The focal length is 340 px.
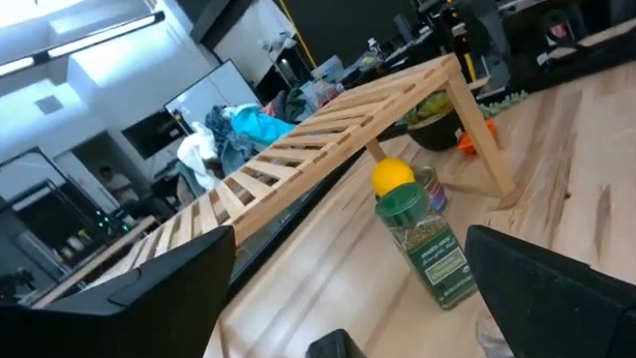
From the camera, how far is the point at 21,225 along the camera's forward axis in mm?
2622

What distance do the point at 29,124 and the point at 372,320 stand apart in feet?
12.657

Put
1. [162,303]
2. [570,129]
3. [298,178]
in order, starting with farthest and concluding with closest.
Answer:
[570,129], [298,178], [162,303]

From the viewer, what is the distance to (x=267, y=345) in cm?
39.4

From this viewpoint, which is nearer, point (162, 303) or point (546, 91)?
point (162, 303)

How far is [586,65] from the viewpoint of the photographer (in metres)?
0.495

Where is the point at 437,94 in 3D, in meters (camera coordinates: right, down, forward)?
(0.196, -0.138, 0.546)

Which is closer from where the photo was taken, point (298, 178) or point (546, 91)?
point (298, 178)

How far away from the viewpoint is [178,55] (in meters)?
3.752

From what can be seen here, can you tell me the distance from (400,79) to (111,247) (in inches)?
118.46

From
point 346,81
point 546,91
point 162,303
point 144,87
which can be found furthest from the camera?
point 144,87

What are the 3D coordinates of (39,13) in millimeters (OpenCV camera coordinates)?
(-2594, -1538, 3127)

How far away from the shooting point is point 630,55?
0.459 meters

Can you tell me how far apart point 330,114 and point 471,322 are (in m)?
0.290

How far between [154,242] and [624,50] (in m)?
0.673

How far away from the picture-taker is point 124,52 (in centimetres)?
348.4

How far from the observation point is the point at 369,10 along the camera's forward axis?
275.9cm

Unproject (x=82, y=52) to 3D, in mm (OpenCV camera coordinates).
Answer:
(-2329, -1251, 3299)

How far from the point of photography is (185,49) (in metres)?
3.801

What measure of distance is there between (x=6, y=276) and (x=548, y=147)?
349.4 centimetres

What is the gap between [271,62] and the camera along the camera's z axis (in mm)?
3600

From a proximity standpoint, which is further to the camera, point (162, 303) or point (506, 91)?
point (506, 91)

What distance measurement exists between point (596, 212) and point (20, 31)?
435.8 centimetres
